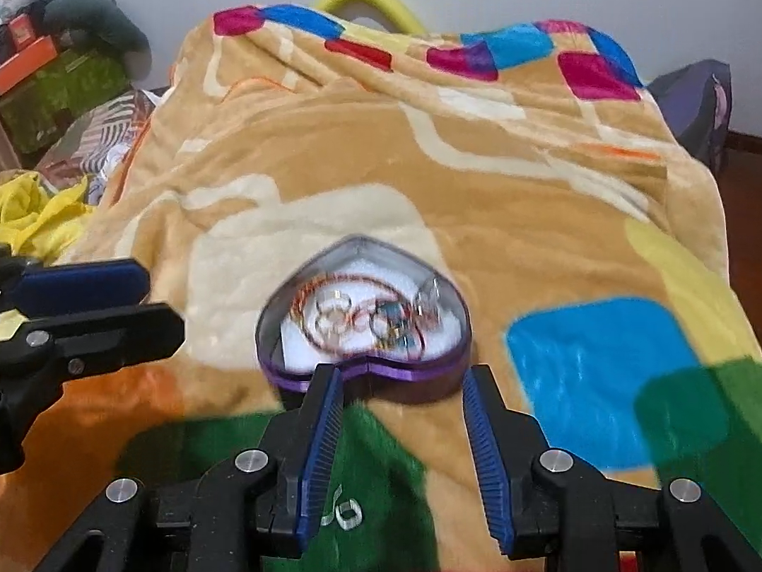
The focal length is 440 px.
How much jaw opening does the heart-shaped purple tin require? In m, please.
0.100
From the camera, how far is the heart-shaped purple tin? In m, please.
0.226
